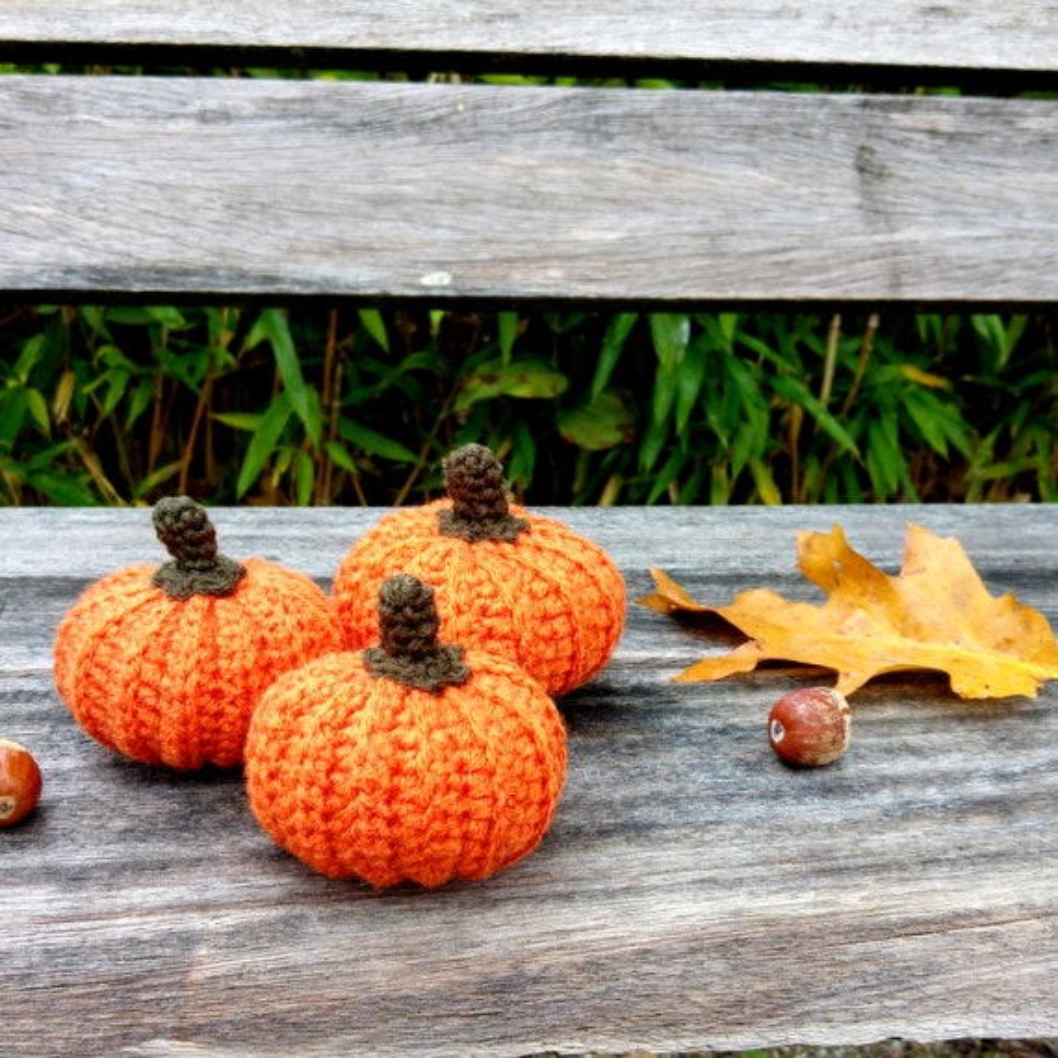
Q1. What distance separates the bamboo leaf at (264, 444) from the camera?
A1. roughly 0.891 m

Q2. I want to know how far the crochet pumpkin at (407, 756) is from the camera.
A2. roughly 0.402 m

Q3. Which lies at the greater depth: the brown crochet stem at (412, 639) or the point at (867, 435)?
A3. the point at (867, 435)

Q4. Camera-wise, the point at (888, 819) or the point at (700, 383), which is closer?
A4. the point at (888, 819)

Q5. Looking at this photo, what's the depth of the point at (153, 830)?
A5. roughly 0.440 m

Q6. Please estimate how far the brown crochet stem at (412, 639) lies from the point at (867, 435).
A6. roughly 0.605 m

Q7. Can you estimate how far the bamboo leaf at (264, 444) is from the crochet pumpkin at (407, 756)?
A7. roughly 0.509 m

